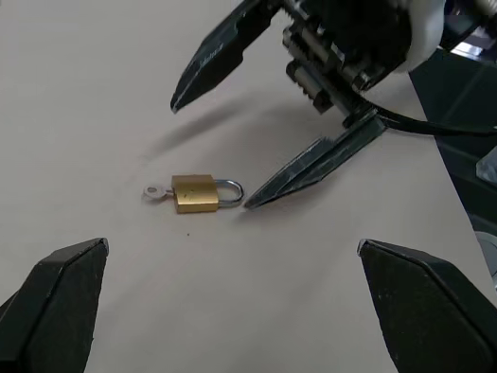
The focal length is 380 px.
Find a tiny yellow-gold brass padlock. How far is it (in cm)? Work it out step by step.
Location: (195, 191)
Opposite edges: (173, 194), (217, 192)
Size in the image = √((217 - 173)² + (194 - 192)²) = 44 px
Actual size ≈ 2.7 cm
Depth = focal length · actual size / size in the image = 380 · 2.7 / 44 = 23.3 cm
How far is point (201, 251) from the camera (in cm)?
21.1
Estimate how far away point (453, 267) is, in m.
0.074
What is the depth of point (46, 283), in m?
0.071
